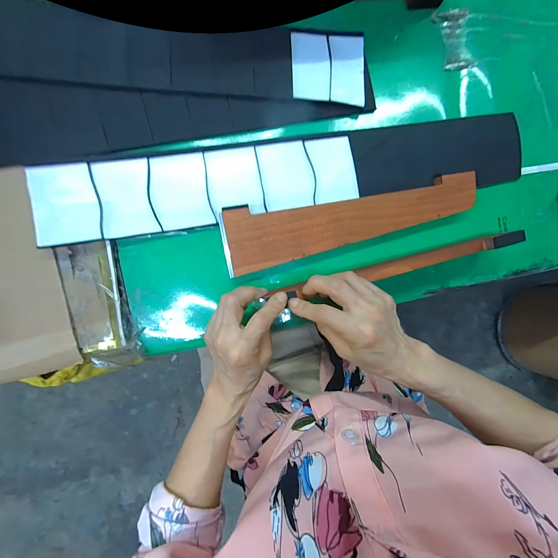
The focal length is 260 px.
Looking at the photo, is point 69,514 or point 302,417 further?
point 69,514

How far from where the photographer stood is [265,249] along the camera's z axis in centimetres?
32.3

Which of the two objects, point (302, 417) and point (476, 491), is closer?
point (476, 491)

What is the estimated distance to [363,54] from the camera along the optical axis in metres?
0.353

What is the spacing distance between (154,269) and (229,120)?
210mm

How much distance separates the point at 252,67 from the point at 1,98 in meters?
0.280

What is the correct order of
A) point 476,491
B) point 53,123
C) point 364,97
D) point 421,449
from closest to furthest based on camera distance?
point 476,491 → point 421,449 → point 53,123 → point 364,97

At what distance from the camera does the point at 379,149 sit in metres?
0.363

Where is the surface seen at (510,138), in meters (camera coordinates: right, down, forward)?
(0.338, -0.205, 0.383)

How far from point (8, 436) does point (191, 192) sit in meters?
1.198

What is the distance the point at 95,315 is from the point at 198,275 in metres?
0.126

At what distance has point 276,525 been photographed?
0.155 meters

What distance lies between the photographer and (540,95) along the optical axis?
40.9cm

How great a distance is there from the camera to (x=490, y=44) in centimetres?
39.0

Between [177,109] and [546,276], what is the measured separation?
1657 mm

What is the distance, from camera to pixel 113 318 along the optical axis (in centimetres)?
30.9

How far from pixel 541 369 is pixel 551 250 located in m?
1.096

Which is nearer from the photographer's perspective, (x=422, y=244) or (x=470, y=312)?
(x=422, y=244)

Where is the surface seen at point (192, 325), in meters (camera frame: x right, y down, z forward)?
(-0.109, 0.058, 0.330)

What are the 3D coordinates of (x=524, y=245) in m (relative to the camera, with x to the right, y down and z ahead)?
(0.374, -0.051, 0.399)

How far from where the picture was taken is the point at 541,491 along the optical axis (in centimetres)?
13.9

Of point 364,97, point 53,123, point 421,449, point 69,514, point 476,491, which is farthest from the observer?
point 69,514

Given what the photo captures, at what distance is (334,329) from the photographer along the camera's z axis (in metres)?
0.236
